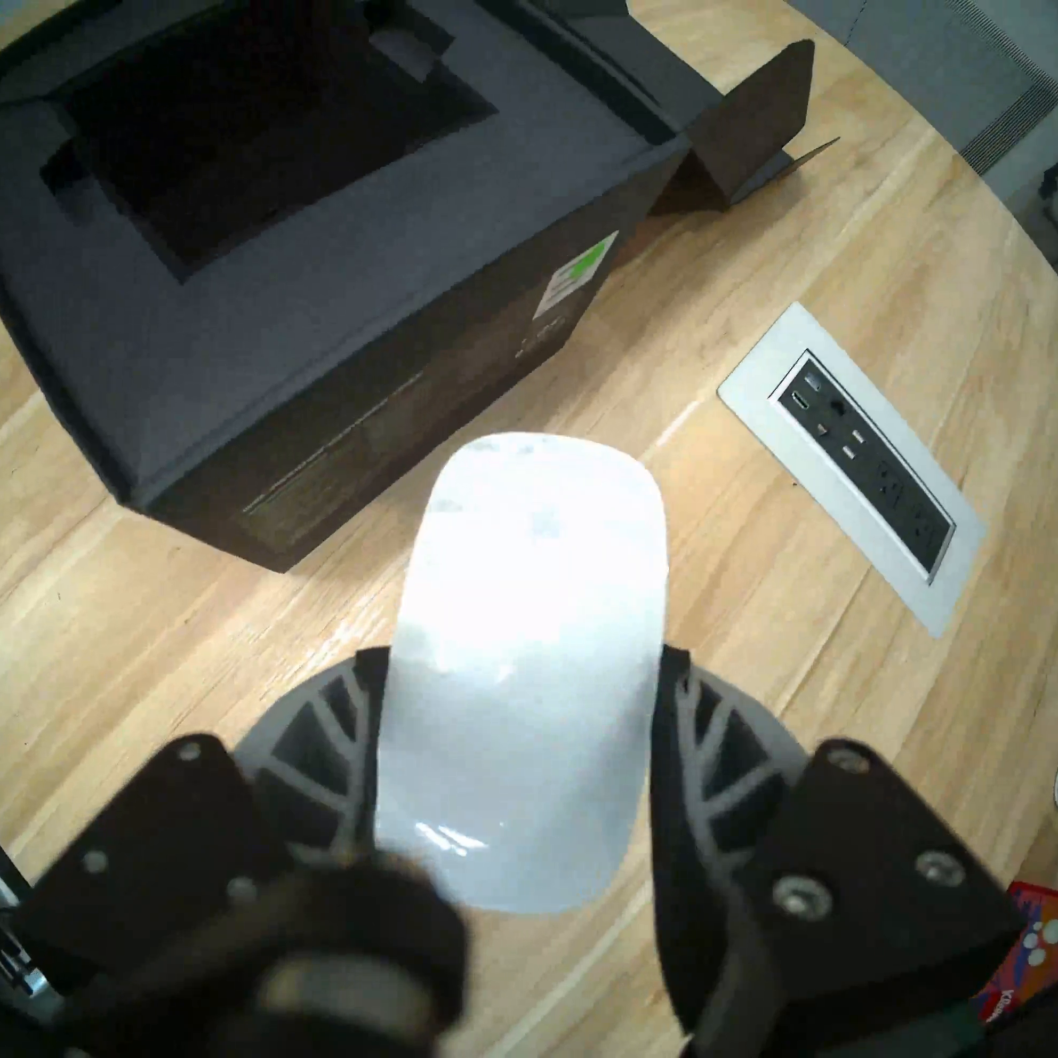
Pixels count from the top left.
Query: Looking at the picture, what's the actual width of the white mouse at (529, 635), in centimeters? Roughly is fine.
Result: About 6 centimeters.
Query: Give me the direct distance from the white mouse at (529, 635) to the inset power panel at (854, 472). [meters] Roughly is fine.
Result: That's roughly 0.34 meters.
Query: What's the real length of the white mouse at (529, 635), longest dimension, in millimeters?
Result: 110 millimeters, roughly.
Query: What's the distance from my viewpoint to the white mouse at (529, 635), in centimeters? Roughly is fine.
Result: 11 centimeters from the camera.
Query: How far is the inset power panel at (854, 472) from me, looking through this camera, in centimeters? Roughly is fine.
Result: About 35 centimeters.
